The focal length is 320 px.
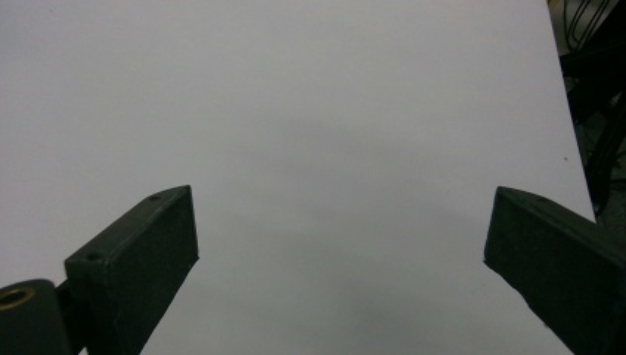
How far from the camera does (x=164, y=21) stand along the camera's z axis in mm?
224

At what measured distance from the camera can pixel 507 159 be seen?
0.613 ft

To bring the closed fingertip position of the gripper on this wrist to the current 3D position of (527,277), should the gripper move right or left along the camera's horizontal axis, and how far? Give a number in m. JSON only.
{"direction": "right", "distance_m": 0.045}

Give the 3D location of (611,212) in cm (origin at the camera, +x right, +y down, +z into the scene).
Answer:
(92.6, 10.8, 98.6)

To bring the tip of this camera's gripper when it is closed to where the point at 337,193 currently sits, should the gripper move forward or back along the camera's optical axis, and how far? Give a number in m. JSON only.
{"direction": "forward", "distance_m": 0.049}

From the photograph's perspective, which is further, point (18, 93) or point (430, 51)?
point (430, 51)

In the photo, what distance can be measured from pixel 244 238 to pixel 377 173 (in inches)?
2.99

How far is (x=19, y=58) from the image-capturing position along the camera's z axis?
0.190m

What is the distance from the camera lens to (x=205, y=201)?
0.494 feet

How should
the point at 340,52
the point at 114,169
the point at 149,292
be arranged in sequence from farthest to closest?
the point at 340,52, the point at 114,169, the point at 149,292

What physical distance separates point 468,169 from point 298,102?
0.344 feet

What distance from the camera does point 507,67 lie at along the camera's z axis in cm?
23.7

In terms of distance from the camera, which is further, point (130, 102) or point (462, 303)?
point (130, 102)

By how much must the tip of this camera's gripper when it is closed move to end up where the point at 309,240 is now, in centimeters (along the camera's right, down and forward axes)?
(-1.0, 2.2, 3.3)

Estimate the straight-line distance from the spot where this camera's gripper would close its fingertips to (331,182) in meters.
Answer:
0.052

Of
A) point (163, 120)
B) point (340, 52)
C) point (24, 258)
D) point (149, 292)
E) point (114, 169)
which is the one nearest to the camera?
point (149, 292)

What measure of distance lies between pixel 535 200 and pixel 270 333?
0.099 metres

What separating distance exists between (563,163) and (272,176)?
0.566 ft

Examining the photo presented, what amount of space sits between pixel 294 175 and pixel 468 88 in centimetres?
14.2

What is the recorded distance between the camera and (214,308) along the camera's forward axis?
125mm

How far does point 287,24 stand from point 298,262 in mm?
179

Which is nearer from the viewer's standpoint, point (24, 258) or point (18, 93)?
point (24, 258)

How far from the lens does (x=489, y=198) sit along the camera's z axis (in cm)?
17.0

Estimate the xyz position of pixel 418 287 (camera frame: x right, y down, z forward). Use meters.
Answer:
(0.046, 0.048, 0.139)

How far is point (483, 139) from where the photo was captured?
0.193m

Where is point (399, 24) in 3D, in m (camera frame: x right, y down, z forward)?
(0.069, -0.121, 0.253)

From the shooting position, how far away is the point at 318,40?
230 mm
